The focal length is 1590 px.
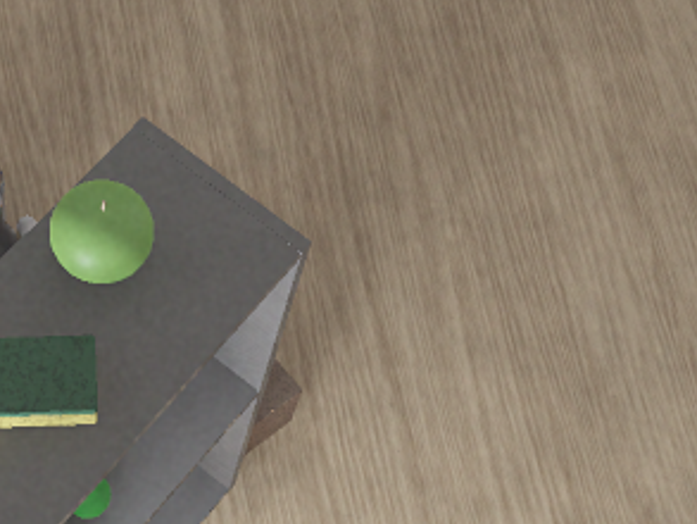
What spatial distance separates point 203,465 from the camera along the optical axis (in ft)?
5.520

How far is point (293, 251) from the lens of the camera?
1.198 metres

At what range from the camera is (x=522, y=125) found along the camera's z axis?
1.972 m

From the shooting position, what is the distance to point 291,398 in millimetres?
1662

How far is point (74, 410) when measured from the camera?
1.084m

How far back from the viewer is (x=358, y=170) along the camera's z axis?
6.249ft

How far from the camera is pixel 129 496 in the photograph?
1377 mm
